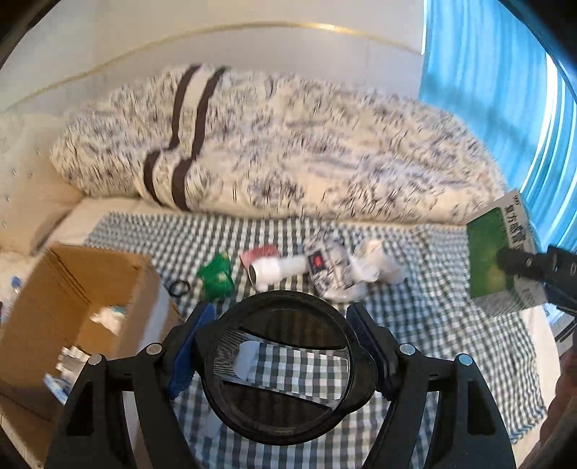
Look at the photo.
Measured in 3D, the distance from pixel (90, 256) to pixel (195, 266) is 19.7 cm.
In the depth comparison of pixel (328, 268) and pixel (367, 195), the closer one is pixel (328, 268).
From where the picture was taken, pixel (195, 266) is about 37.8 cm away.
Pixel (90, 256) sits 20.2 cm from the camera.
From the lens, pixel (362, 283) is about 31.9 cm away.
